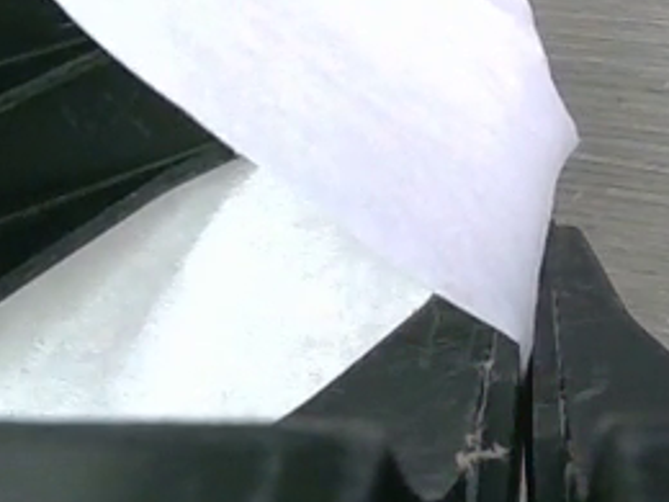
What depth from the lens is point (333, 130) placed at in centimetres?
12.8

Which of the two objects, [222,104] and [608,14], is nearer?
[222,104]

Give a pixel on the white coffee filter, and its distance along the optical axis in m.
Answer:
(227, 16), 0.125 m

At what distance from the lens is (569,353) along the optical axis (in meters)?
0.095

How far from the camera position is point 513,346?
0.099 metres

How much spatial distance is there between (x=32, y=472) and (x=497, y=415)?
0.055 meters

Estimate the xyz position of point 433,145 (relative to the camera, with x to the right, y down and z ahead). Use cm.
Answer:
(1.2, -1.3, 13.2)

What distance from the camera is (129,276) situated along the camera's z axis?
163 millimetres

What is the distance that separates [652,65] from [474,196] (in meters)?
0.263

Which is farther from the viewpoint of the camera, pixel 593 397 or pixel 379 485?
pixel 593 397

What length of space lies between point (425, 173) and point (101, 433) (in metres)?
0.097

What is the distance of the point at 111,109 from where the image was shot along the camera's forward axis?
0.515ft

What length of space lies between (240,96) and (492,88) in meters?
0.032

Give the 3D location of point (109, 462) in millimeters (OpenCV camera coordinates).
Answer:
(-6, 6, 36)

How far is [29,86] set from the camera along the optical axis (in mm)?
147

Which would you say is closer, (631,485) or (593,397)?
(631,485)

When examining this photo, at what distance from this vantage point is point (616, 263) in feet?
1.174

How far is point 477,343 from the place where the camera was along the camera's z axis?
3.93 inches
